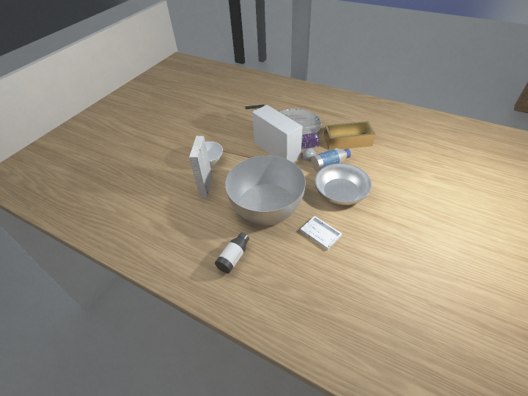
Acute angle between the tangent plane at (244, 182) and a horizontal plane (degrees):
65
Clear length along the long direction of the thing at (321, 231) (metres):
0.086
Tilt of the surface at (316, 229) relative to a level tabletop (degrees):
0
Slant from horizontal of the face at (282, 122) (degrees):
0
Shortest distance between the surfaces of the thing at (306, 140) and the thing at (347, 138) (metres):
0.031
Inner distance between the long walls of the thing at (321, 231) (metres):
0.055
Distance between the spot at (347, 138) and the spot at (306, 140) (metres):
0.137
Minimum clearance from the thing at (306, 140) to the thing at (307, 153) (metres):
0.036
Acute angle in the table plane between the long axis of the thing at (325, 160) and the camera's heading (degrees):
69
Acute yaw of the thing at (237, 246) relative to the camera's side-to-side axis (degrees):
61
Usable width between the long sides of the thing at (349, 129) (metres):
0.066
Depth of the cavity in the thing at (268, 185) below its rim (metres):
0.092
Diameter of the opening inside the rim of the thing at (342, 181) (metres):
0.156
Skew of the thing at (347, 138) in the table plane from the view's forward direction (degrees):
87
